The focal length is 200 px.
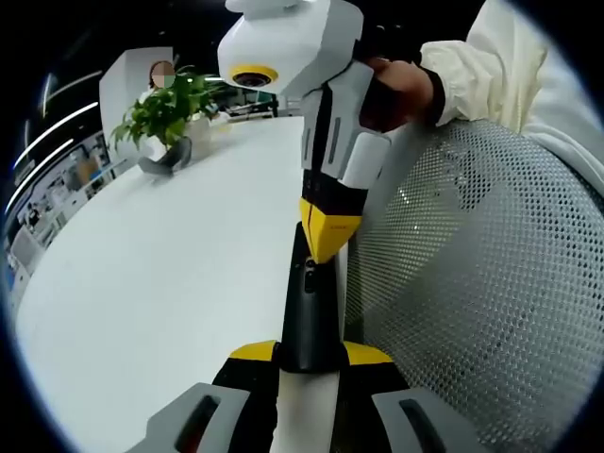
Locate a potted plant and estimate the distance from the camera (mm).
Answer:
[168,106], 357 mm

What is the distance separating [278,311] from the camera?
0.152m

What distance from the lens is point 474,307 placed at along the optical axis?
8.0 cm

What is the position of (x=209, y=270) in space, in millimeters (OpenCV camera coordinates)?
(-105, 31, 184)

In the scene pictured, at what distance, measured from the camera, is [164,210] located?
0.281m

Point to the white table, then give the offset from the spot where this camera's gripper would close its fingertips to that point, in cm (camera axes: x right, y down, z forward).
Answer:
(160, 245), offset (-20.0, -4.3, 8.8)

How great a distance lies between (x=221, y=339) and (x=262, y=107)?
1.864m

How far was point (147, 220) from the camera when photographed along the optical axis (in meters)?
0.263

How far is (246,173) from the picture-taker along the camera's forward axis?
1.218 ft

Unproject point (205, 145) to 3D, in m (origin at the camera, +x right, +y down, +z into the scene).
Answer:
(-0.344, -0.305, 0.527)

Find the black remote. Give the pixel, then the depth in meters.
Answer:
(307,311), 0.132 meters

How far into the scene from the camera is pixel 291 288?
0.151m

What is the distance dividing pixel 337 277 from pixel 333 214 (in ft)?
0.236

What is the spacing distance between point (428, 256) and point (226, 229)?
0.221 meters

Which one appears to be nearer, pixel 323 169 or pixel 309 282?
pixel 323 169

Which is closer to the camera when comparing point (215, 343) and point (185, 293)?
point (215, 343)

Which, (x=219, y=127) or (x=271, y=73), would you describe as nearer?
(x=271, y=73)

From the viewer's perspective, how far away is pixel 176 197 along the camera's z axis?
316mm

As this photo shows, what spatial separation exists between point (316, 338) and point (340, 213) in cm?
8.2

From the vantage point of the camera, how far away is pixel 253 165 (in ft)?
1.326
